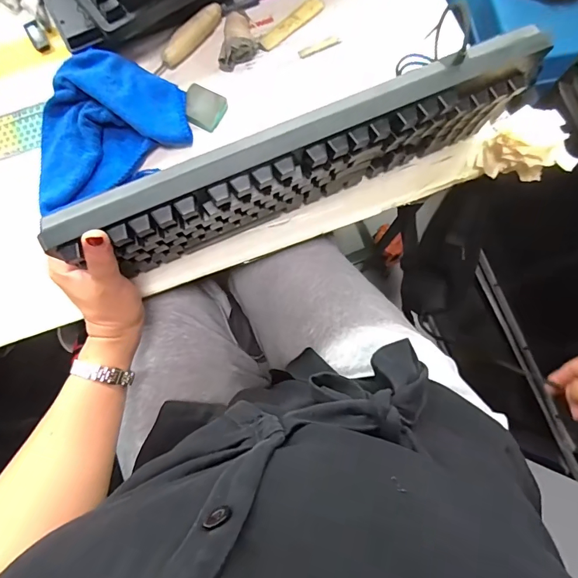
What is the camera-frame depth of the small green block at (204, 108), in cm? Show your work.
Opposite edges: (185, 94), (225, 114)
Physical size across the line of sight ~ 5.1 cm
Size in the image = sqrt((225 - 185)**2 + (114 - 94)**2) = 45 px
Focal length ~ 400 px
Distance = focal length * physical size / size in the image = 400 * 5.1 / 45 = 45.3 cm
